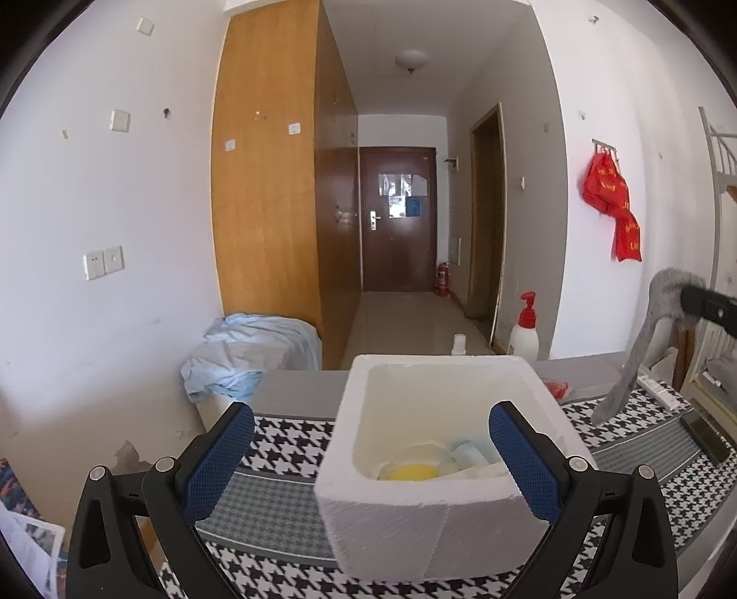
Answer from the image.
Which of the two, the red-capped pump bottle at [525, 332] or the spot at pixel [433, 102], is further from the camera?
The spot at pixel [433, 102].
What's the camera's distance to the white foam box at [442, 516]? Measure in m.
Approx. 0.127 m.
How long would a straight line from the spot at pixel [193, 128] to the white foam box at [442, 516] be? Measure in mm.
Approx. 1620 mm.
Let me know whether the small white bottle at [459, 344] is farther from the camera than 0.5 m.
No.
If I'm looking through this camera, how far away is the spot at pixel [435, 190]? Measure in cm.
Approx. 347.5 cm.
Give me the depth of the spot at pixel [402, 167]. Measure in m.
Approx. 3.393 m.
